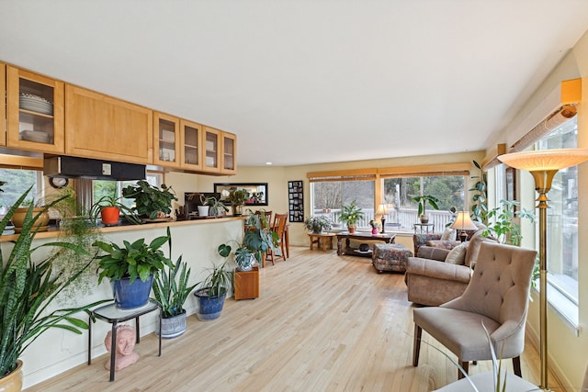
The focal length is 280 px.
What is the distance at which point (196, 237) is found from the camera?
3176mm

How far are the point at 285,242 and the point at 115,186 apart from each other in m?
3.49

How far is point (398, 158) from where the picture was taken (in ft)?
20.4

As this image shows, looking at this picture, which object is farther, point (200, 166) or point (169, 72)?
point (200, 166)

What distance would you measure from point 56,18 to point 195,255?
2.37m

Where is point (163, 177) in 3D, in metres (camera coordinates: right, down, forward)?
(-2.96, -0.42, 6.26)

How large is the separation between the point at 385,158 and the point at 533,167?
4.97 meters

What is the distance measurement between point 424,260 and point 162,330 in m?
2.87

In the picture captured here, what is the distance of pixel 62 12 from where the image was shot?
52.4 inches

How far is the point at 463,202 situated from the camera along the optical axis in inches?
222

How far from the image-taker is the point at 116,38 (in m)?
1.55

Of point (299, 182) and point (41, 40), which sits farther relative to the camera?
point (299, 182)

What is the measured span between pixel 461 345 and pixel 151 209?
274 centimetres

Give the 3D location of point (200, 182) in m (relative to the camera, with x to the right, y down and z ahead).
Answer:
(-2.53, -0.37, 7.50)

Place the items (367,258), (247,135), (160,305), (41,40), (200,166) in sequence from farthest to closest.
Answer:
(367,258) → (247,135) → (200,166) → (160,305) → (41,40)

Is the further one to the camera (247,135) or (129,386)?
(247,135)

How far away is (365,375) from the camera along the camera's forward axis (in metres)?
2.00

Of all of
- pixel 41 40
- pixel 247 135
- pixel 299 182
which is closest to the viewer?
pixel 41 40

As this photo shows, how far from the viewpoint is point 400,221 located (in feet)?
20.8

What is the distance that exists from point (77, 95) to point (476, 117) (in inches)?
156

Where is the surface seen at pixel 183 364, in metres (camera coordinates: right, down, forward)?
(-0.86, 1.32, 2.16)

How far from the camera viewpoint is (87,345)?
2.23m

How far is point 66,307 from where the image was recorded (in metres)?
2.07
